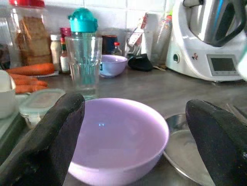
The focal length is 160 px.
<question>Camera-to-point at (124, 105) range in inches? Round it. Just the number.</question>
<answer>10</answer>
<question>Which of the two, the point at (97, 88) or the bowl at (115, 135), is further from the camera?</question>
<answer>point at (97, 88)</answer>
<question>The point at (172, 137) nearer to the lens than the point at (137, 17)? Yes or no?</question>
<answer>yes</answer>
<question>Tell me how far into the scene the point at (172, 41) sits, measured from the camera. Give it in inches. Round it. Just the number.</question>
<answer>25</answer>
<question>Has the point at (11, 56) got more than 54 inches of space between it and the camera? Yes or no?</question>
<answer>no</answer>
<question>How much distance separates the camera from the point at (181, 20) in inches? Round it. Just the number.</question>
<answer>24</answer>
